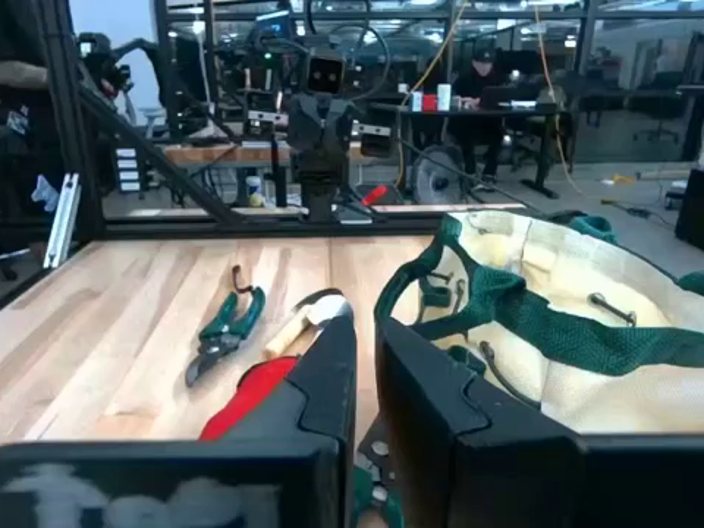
How far is point <421, 103> from me, looking through this camera, in cm? Just the number. Answer: 366
How far is point <377, 233> from me, looking through this camera, in cm? Just the number. Answer: 76
How far is point <434, 258> from me, looking through this camera, in cm? Just the number. Answer: 31
How far is point <191, 320> from me, looking through this camera, in cm? Just the number. Answer: 50
How far is point <597, 90> from me, looking through this camera, in cm? Just the number. Answer: 436
How far is point <588, 116> from me, looking through this camera, in cm? Just the number. Answer: 463
How far back from the lens is point <235, 150>, in cm? Just the number. Answer: 164
